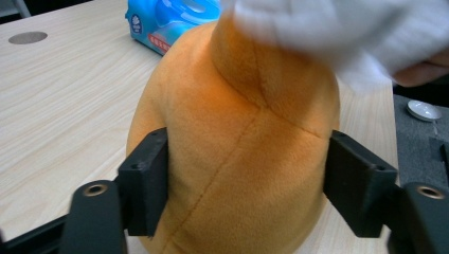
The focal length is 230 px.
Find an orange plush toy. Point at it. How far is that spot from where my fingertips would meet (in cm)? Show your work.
Where the fingertips would meet: at (244, 142), depth ≈ 11.4 cm
Orange plush toy: at (233, 175), depth ≈ 7.4 cm
Ahead = object depth - fingertip depth = 7.4 - 11.4 = -4.0 cm
Right of the fingertips ≈ -0.7 cm
Down from the fingertips ≈ 0.8 cm
Straight-line distance = √(ahead² + right² + down²) = √((-4.0)² + (-0.7)² + 0.8²) = 4.1 cm
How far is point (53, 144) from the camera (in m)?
0.204
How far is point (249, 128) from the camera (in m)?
0.072
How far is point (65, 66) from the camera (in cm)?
30.0
